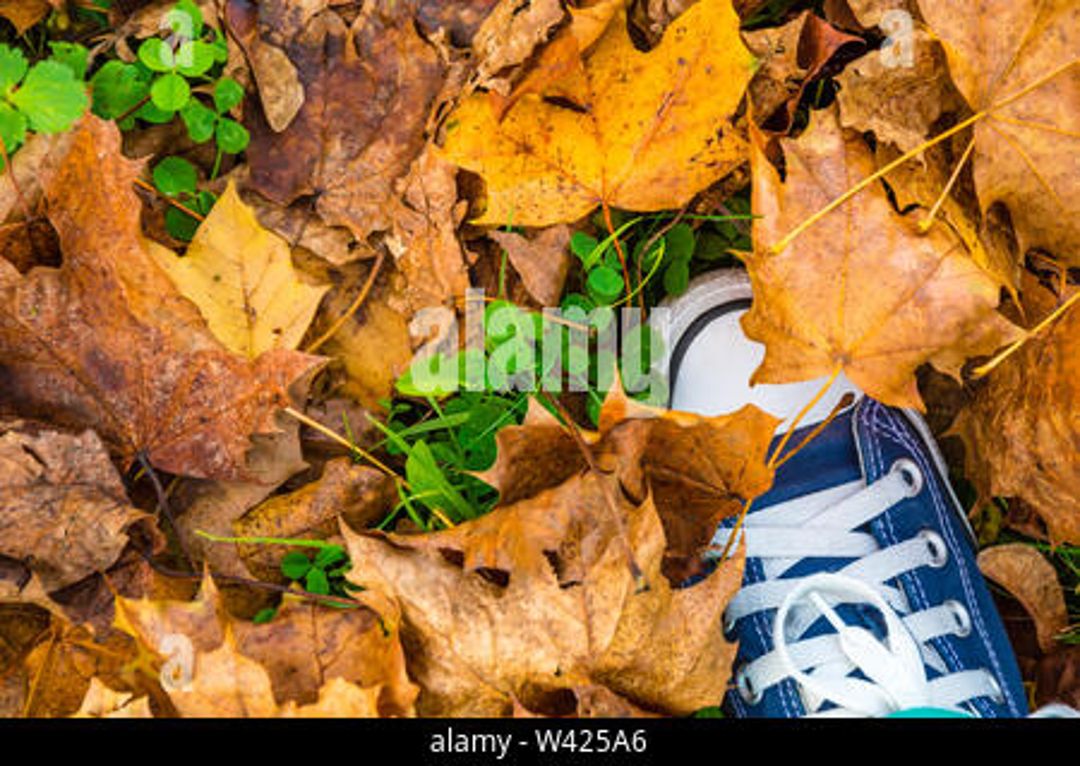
**Question:** Estimate how far the denim sneaker upper located at (843, 546) lies from the yellow maple leaf located at (243, 282) in the physical scene.
**Answer:** 24.7 centimetres

**Question:** How far is the brown dry leaf located at (558, 613) from me, looking through this camera?
**Answer:** 41.8 centimetres

**Question:** What's the distance from my viewpoint to the denim sneaker upper located at (843, 546)?
**Answer:** 50.8 centimetres

**Question:** Now find how far pixel (301, 428) is from the brown dry leaf located at (558, 613).
**Answer:** 12.2 centimetres

**Question:** Estimate how far from the lens the yellow maple leaf located at (243, 282) is.
**Answer:** 45.5 centimetres

**Question:** I need to know if the white rubber toe cap located at (728, 356) is closer than 40 centimetres to the camera.
**Answer:** no

**Question:** How far apart are the white rubber toe cap located at (728, 356) and pixel (181, 294) in real space, point to point?
**Answer:** 20.7 centimetres

